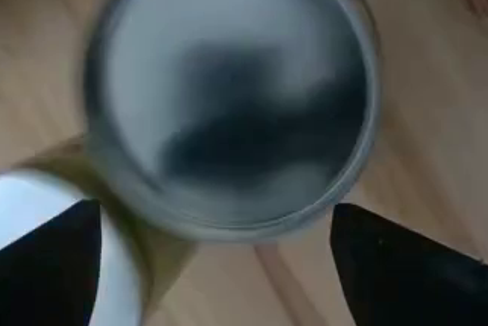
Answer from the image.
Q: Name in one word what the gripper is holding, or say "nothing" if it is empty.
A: Nothing
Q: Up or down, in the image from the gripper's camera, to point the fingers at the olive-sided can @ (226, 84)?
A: up
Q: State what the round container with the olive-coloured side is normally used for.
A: Storing food or other goods
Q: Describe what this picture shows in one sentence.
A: A blurry close view from above shows a round grey metallic top and a white-topped, olive-sided cylinder on a light wooden surface, with two black gripper fingers at the bottom corners.
